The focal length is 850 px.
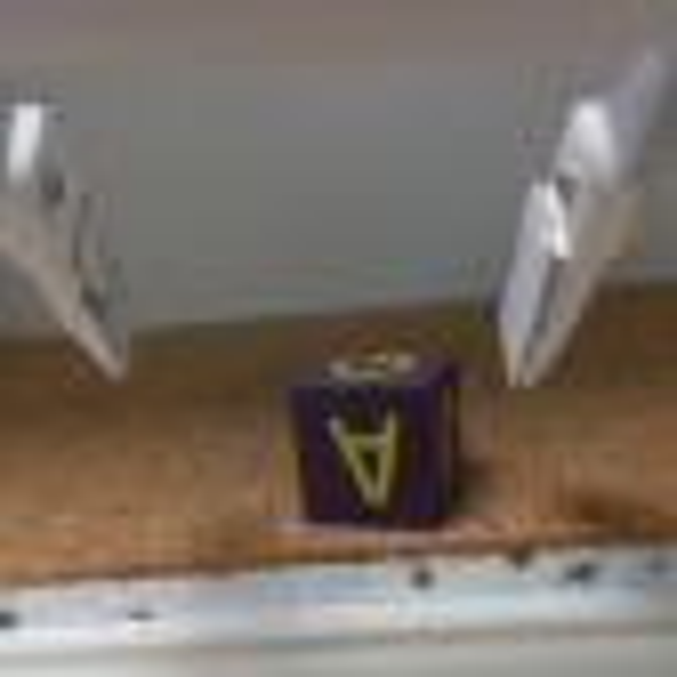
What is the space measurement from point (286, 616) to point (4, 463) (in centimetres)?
13.1

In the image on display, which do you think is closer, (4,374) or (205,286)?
(4,374)

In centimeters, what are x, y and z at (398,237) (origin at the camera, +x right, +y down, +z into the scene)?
(2.9, -5.7, 47.1)

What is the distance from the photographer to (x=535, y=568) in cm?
18.5

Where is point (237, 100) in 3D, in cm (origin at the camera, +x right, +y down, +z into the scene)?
(-5.9, -13.1, 46.4)

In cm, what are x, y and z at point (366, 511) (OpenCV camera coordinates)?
(0.5, 4.0, 19.6)

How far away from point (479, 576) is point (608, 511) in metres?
0.034

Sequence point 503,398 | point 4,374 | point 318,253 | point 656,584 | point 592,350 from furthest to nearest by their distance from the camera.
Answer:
point 318,253 → point 4,374 → point 592,350 → point 503,398 → point 656,584

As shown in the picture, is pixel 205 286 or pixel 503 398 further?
pixel 205 286

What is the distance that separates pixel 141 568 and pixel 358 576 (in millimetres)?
50

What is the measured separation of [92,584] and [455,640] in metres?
0.083

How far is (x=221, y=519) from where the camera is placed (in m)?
0.212

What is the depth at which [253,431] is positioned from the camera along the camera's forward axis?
0.278 m

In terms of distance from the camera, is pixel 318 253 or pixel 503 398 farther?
pixel 318 253

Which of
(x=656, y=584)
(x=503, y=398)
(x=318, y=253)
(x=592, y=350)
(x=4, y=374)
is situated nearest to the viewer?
(x=656, y=584)

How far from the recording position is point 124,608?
19.4cm

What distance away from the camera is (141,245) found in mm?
483

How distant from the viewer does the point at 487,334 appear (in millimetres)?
382

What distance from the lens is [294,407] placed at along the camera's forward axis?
19.7cm

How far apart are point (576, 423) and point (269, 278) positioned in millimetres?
260

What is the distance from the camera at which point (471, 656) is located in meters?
0.163

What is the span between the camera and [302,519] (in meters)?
0.206

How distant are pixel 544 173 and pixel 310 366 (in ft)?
0.622
